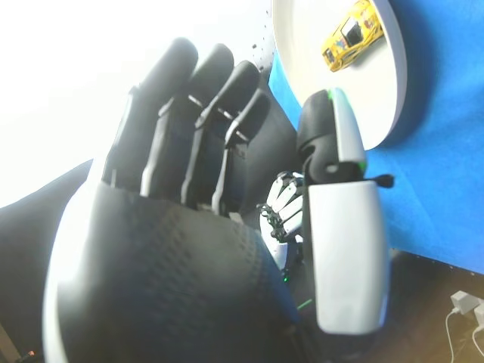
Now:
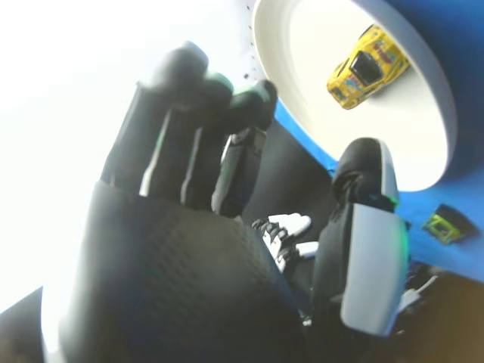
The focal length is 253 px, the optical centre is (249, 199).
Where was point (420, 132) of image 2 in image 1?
[383, 95]
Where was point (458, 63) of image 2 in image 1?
[414, 37]
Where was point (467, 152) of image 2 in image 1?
[413, 114]
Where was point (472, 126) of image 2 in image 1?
[418, 91]
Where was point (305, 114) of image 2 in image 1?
[298, 76]
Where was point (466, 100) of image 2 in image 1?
[416, 68]
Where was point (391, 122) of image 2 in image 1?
[364, 88]
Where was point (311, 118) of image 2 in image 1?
[303, 81]
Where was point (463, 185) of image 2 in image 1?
[408, 146]
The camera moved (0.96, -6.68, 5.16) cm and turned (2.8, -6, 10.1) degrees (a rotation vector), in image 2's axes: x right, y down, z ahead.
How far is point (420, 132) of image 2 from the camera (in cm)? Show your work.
Match in image 1: (383, 95)
Lens distortion: small
With the camera's turn undone = (383, 95) rotated by (-2.8, 6, -10.1) degrees = (395, 79)
Parallax in y = 79 − 132 = -53 px
Pixels from centre = 79 − 199 = -120 px
Depth = (focal length × move down − pixels from centre × move ahead) / parallax = (253 × (-6.68) − (-120) × 5.16) / (-53) = (-1690.04 − (-619.2)) / (-53) = -1070.84 / (-53) = 20.2 cm
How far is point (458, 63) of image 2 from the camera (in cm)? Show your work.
Match in image 1: (414, 37)
Lens distortion: too large to triangulate
Depth ≈ 13.9 cm
